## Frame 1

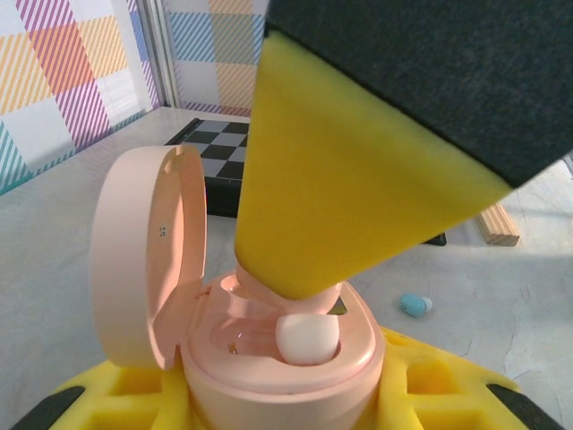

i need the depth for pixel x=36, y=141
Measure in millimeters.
About 523 mm.
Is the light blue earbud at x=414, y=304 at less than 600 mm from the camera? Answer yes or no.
Yes.
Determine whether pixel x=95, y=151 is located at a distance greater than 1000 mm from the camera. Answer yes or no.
No.
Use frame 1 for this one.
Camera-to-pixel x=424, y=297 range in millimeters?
About 311 mm.
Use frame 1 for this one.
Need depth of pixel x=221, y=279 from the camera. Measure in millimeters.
About 90 mm.
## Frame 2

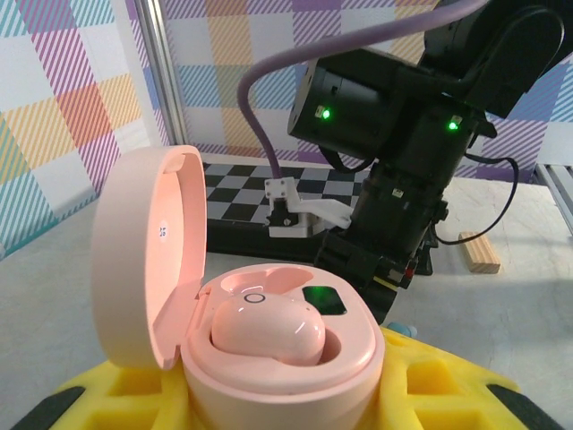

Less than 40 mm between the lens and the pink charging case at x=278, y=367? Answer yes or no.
No.
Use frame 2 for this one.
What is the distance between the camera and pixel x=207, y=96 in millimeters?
About 774 mm.
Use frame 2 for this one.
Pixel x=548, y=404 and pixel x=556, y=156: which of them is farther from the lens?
Pixel x=556, y=156.
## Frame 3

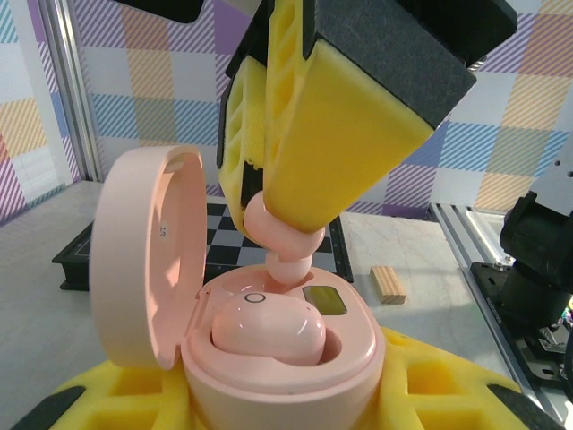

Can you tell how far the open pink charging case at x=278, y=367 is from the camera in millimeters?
About 55 mm.
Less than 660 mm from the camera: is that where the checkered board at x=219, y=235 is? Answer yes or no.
Yes.
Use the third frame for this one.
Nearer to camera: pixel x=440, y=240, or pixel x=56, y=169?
Pixel x=440, y=240.
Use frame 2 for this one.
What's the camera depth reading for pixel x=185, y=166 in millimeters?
About 88 mm.
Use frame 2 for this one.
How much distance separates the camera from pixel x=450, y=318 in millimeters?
About 344 mm.
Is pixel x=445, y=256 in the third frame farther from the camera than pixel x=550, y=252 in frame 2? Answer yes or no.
Yes.
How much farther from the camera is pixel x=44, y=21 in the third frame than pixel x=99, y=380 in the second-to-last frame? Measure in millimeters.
573 mm.
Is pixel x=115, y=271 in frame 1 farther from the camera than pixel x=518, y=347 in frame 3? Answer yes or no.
No.
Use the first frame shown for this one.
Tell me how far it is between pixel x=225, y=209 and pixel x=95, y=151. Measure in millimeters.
About 295 mm.
